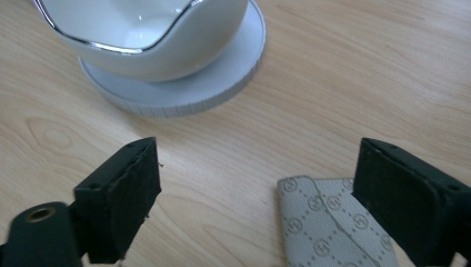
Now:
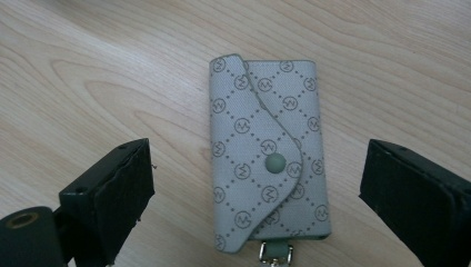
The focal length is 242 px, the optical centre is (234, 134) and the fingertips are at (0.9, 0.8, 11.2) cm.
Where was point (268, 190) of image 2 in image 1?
out of view
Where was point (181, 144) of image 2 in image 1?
[250, 260]
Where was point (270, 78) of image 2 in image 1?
[337, 196]
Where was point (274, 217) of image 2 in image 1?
out of view
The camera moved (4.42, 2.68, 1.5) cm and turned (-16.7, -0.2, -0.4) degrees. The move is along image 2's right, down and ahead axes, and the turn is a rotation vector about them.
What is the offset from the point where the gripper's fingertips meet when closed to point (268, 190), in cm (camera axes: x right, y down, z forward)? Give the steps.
Match in image 1: out of view, so can't triangulate
Estimated depth ≈ 12.3 cm
Right of the camera = (x − centre x) × depth ÷ focal length = (268 − 234) × 12.3 ÷ 242 = 1.7 cm
Down from the camera = (y − centre y) × depth ÷ focal length = (190 − 134) × 12.3 ÷ 242 = 2.8 cm
Offset = (right, down, depth) − fingertips = (1.7, 2.8, 12.3) − (0.9, 0.8, 11.2) = (0.8, 2.0, 1.1) cm
Between the fingers? no
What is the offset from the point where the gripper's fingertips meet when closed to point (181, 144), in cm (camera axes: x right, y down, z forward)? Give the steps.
Match in image 1: (250, 260)
Lens distortion: small
Corrected for the turn = (250, 260) rotated by (16.7, 0.2, 0.4) degrees = (249, 180)
Parallax in x = 249 − 181 = 68 px
Pixels from centre = 249 − 234 = 15 px
Depth = (focal length × move right − pixels from centre × move ahead) ÷ parallax = (242 × 4.42 − 15 × 1.5) ÷ 68 = (1069.64 − 22.5) ÷ 68 = 1047.14 ÷ 68 = 15.4 cm
Right of the camera = (x − centre x) × depth ÷ focal length = (181 − 234) × 15.4 ÷ 242 = -3.4 cm
Down from the camera = (y − centre y) × depth ÷ focal length = (144 − 134) × 15.4 ÷ 242 = 0.6 cm
Offset = (right, down, depth) − fingertips = (-3.4, 0.6, 15.4) − (0.9, 0.8, 11.2) = (-4.3, -0.2, 4.2) cm
Between the fingers? no
